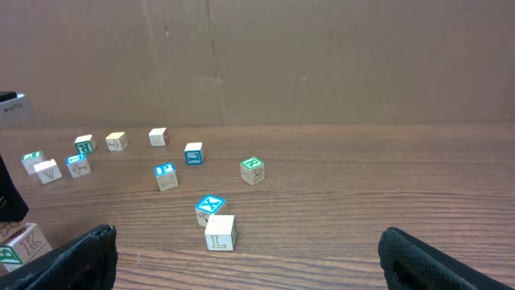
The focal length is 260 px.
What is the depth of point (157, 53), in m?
0.590
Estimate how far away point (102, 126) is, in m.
0.704
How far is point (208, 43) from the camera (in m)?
0.565
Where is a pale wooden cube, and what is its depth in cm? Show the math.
Location: (220, 229)
Endpoints: (220, 215), (220, 250)
Apparent size = 250 - 215 = 35 px
Real size: about 3.9 cm
Depth = focal length * real size / apparent size = 260 * 3.9 / 35 = 29.0 cm
